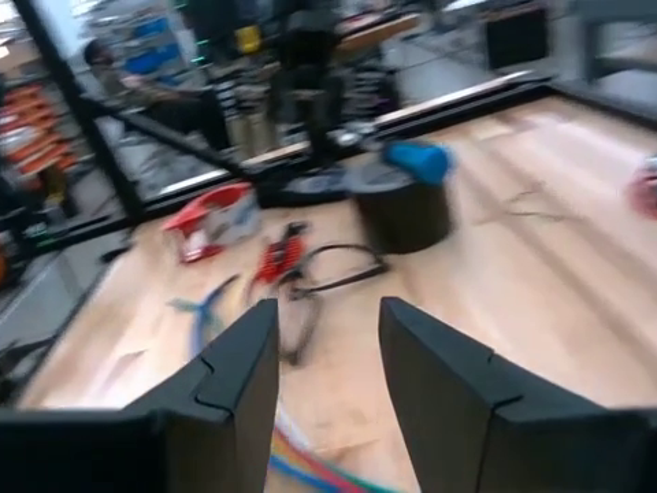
In this image, the depth of the spot at pixel (137, 243) is roughly 0.715 m.
The scene depth at the spot at pixel (545, 364) is 0.301 m.
The scene depth at the spot at pixel (51, 181) is 3.822 m.
Between the spot at pixel (207, 108) and the spot at pixel (8, 388), the one closer to the camera is the spot at pixel (8, 388).
The 3D distance between the spot at pixel (8, 388) and the spot at pixel (51, 181) comes to 4.141 m.
A straight line from the spot at pixel (137, 243) to the spot at pixel (248, 370) would be 0.720 m long.
In camera coordinates, the spot at pixel (248, 370) has a depth of 0.066 m.
